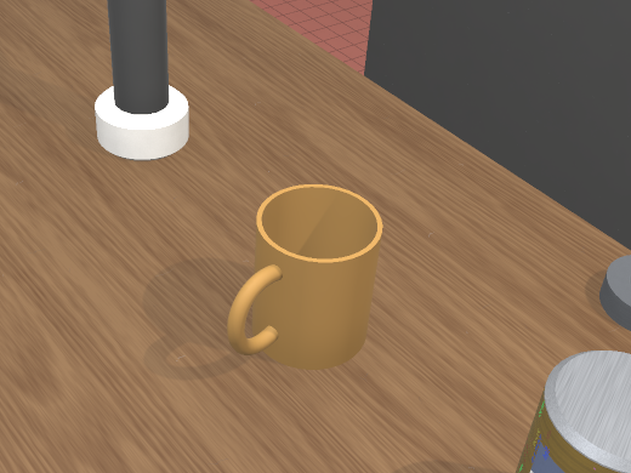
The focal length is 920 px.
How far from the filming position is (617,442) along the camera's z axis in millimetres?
397

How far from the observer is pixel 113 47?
2.249 feet

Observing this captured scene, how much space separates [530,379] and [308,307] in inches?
5.99

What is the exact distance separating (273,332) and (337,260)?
70 millimetres

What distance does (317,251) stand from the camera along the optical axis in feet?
1.97

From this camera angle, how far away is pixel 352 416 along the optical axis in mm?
540

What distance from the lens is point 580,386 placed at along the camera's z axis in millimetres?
422

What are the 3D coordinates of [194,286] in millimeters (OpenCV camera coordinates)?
(-80, 33, 618)

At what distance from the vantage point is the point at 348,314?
0.55 metres

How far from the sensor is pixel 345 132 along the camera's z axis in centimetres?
77.9

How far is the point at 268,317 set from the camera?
55.4 centimetres

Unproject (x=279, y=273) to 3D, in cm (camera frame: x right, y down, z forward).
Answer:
(-2.0, 2.1, 52.4)

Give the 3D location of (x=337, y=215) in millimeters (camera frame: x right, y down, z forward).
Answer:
(14, -13, 578)

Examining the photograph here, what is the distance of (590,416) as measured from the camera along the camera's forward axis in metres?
0.41
